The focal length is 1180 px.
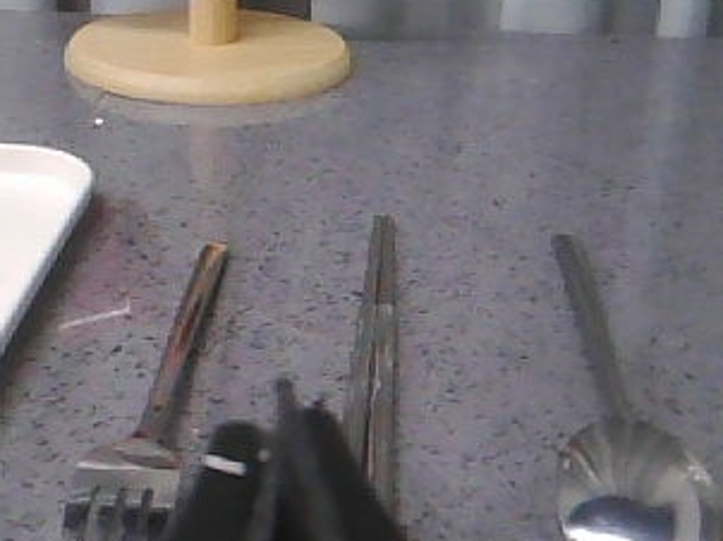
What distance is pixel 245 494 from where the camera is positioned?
96mm

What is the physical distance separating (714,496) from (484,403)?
61mm

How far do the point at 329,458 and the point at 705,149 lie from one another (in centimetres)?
45.0

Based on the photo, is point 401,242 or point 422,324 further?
point 401,242

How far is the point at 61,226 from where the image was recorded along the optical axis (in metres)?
0.377

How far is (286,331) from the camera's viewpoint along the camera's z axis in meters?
0.350

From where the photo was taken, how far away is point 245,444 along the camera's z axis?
109 millimetres

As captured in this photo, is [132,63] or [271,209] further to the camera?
[132,63]

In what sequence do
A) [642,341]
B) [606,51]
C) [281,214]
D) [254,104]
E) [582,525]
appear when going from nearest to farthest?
1. [582,525]
2. [642,341]
3. [281,214]
4. [254,104]
5. [606,51]

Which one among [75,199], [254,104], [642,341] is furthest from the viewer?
[254,104]

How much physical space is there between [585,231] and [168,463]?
0.207 m

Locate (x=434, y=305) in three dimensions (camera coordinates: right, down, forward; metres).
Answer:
(0.023, 0.011, 0.372)

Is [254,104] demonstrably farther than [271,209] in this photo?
Yes

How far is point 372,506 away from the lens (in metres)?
0.095

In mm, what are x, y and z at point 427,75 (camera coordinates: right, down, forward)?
(34, -101, 610)

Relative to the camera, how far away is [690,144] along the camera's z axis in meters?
0.527

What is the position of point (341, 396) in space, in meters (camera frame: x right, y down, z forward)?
(-0.006, 0.033, 0.319)

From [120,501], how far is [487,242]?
0.190 metres

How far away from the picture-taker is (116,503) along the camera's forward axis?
26.5 centimetres

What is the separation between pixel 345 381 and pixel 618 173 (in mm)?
208

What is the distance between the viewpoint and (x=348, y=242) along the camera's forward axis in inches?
16.12

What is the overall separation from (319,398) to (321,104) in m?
0.262

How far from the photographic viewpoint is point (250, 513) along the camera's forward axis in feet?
0.306
